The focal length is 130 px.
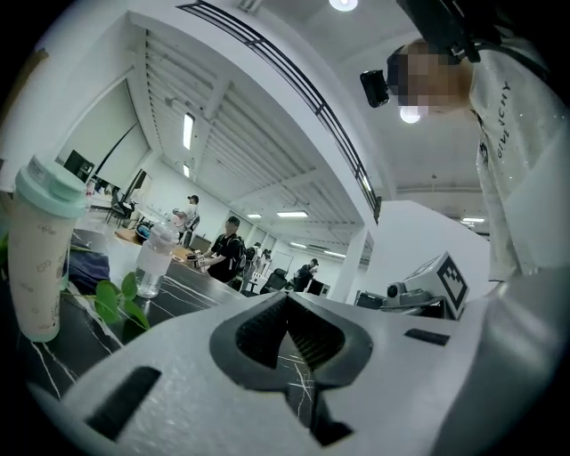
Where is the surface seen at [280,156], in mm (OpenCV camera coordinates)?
(-77, -1286, 2275)

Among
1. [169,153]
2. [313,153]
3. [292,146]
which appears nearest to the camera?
[313,153]

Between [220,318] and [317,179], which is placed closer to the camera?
[220,318]

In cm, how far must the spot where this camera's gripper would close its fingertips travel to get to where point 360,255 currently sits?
289.9

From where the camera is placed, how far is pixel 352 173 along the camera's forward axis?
2130 millimetres

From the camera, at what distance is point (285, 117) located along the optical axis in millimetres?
1318

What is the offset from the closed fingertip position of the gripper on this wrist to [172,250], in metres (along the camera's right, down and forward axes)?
(-0.269, 0.002, 0.145)

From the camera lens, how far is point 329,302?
0.082m

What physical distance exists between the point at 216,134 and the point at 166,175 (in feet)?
12.152

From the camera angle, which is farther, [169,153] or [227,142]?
[169,153]

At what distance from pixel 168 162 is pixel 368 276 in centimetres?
781.2

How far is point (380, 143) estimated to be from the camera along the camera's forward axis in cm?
300.1

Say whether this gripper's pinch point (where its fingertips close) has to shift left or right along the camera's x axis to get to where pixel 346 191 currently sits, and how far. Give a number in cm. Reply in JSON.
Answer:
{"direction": "right", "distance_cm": 100.0}

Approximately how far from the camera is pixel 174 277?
38.5cm

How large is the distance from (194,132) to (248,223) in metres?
3.968

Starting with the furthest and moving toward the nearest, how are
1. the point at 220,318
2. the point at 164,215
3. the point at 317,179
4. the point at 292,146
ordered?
the point at 164,215 → the point at 317,179 → the point at 292,146 → the point at 220,318

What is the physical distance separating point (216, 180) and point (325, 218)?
12.725 feet

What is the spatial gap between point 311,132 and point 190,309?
194.6cm

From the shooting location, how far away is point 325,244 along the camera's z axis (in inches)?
187.64

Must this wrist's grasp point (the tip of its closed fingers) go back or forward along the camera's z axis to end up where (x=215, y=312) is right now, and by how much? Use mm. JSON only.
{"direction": "back", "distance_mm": 45}

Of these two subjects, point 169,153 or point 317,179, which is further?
point 169,153

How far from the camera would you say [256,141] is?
2.144 meters

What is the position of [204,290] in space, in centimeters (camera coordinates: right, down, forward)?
(-30.2, 23.9, 43.2)

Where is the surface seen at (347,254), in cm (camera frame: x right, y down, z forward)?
(131.6, 57.6, 265.1)

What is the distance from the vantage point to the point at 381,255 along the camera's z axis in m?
2.813

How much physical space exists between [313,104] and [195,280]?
2714 mm

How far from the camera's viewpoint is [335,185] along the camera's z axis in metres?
2.083
